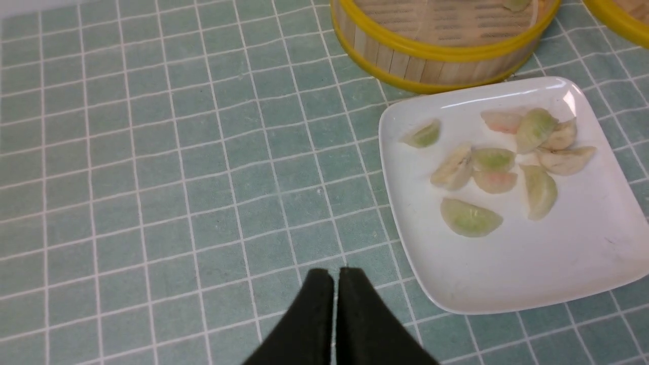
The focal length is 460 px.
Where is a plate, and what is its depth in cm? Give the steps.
Location: (548, 261)
Edges: (393, 216), (623, 176)
Apparent span = sqrt((623 - 393)^2 + (216 - 176)^2) = 233 px
Actual span: about 23.8 cm
Distance = focal length * actual span / apparent span = 460 * 23.8 / 233 = 47.0 cm
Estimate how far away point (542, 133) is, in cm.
46.9
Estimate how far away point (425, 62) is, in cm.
47.9
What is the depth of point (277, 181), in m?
0.483
